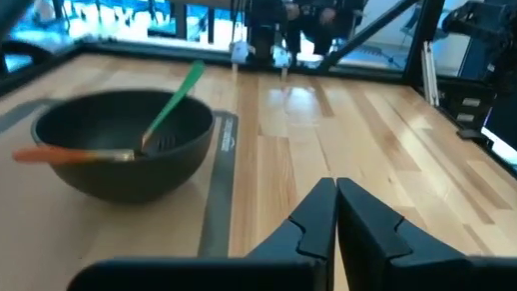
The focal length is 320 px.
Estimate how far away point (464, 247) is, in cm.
32.0
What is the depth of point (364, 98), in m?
0.66
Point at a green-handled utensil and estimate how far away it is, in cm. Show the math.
Location: (196, 73)
Opposite edges: (141, 148), (202, 62)
Span in the image = sqrt((202 - 141)^2 + (148 - 62)^2) = 105 px
True span ≈ 11.7 cm
Depth = focal length * true span / span in the image = 320 * 11.7 / 105 = 35.7 cm
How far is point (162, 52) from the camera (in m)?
0.69
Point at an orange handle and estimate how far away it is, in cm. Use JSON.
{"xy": [56, 155], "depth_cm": 19.7}
